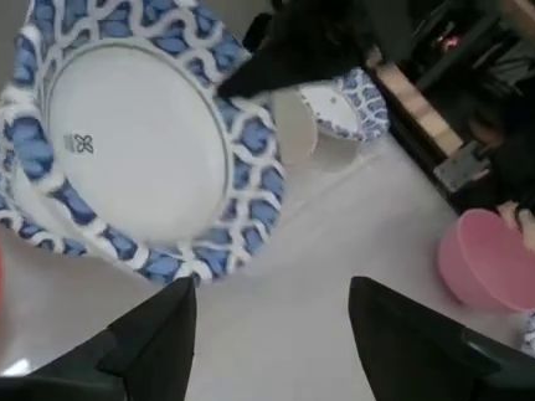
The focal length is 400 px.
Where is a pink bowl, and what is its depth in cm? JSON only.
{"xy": [489, 268], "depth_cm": 58.8}
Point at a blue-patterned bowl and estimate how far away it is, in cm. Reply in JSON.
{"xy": [178, 32], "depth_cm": 26.6}
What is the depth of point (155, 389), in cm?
7.1
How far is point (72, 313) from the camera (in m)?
0.35
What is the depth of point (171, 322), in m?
0.08
